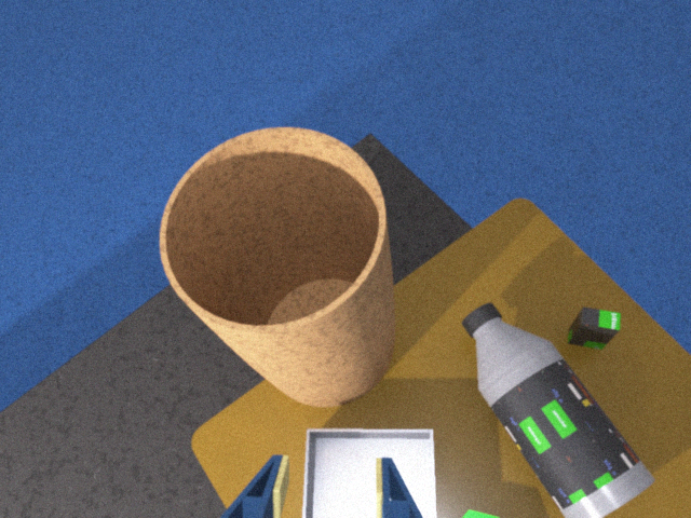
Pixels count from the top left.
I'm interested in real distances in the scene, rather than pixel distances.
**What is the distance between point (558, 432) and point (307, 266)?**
23.8 cm

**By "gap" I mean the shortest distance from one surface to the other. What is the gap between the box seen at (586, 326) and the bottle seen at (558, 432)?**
2.3 cm

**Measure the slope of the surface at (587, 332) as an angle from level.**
90 degrees

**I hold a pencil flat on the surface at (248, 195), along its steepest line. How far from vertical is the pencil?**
0 degrees

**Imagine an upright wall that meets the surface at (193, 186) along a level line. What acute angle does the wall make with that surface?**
0 degrees

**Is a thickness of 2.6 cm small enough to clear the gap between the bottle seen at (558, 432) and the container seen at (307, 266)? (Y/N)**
Y

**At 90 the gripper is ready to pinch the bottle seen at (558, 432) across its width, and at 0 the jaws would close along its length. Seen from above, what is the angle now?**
59 degrees

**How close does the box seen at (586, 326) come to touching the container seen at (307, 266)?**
14.0 cm

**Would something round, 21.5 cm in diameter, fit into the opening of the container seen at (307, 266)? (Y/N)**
N

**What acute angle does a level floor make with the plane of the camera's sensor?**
25 degrees

